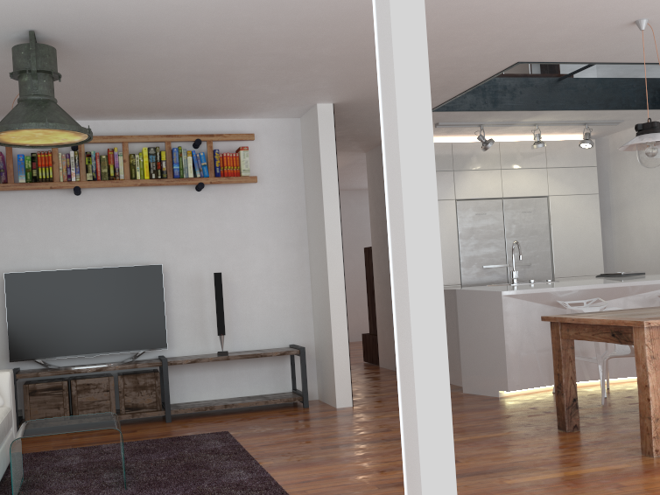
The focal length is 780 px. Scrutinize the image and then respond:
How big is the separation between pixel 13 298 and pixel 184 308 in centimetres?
137

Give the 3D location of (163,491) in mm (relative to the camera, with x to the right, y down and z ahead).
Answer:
(-860, 1257, 3926)

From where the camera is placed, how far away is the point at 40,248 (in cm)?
623

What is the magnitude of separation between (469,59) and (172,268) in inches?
115

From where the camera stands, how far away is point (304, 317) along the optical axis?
22.5 feet

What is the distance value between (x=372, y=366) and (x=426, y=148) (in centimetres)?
755

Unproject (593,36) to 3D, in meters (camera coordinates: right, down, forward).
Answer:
(1.68, -1.35, 5.12)

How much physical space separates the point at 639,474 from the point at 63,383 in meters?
4.13

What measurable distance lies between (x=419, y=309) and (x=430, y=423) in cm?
26

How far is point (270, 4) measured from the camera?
4.07 metres

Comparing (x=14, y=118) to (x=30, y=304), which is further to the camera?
(x=30, y=304)

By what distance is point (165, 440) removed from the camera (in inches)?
208

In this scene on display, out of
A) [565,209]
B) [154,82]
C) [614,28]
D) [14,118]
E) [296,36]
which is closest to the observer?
[14,118]

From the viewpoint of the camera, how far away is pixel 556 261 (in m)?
8.73

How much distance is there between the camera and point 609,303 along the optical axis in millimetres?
6746

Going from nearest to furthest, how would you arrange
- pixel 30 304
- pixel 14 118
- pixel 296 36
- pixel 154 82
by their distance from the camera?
pixel 14 118
pixel 296 36
pixel 154 82
pixel 30 304

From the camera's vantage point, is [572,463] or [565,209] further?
[565,209]

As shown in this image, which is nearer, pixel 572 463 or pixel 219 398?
pixel 572 463

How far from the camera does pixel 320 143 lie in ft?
21.0

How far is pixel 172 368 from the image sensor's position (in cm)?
648

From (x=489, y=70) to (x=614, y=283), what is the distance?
221cm

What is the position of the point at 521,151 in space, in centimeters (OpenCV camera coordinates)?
(209, -105, 867)

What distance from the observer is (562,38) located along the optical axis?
512 centimetres
